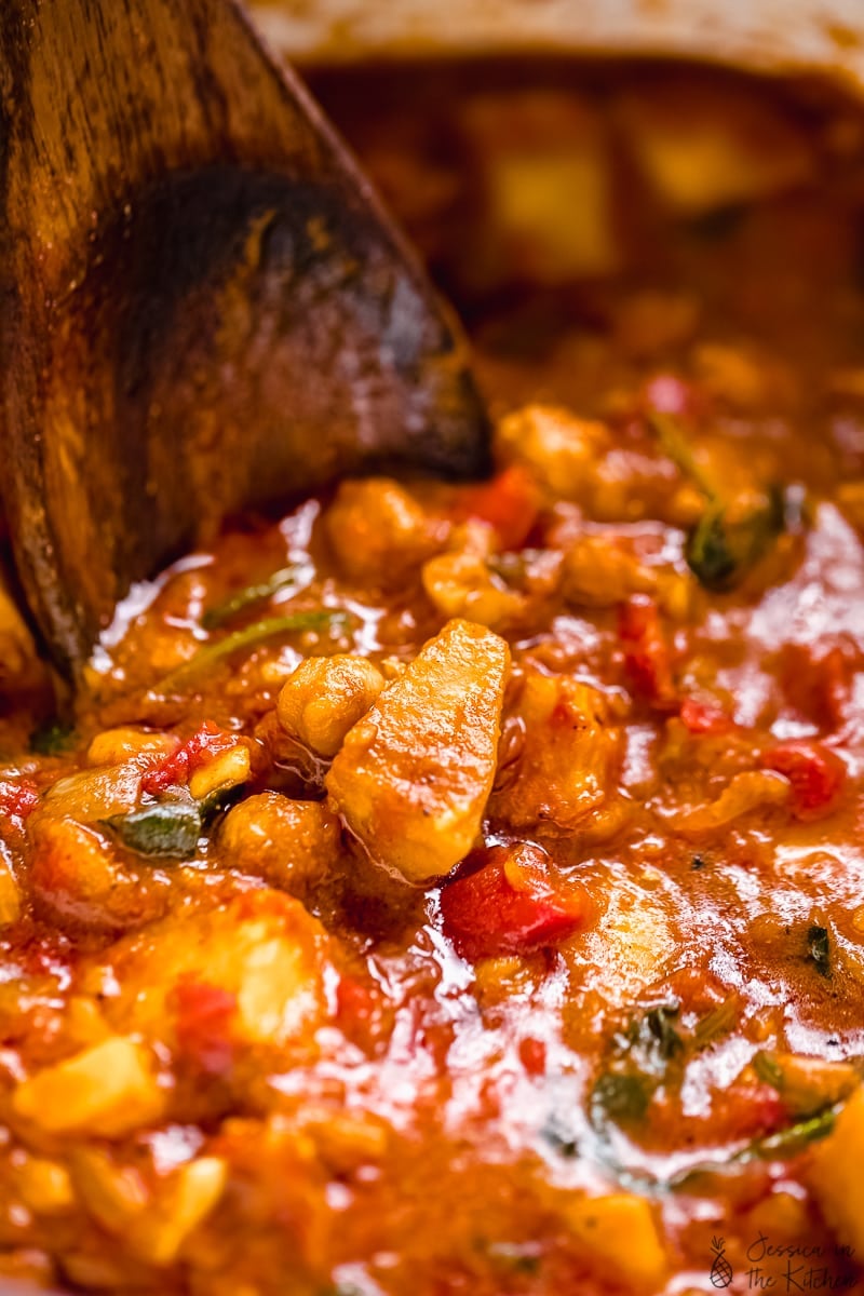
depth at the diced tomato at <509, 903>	17.1 cm
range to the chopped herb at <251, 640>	19.4 cm
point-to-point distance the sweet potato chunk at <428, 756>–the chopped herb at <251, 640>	3.3 cm
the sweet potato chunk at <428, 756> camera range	16.8 cm
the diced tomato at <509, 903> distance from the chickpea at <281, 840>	2.1 cm
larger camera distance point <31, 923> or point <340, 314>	Point <340, 314>
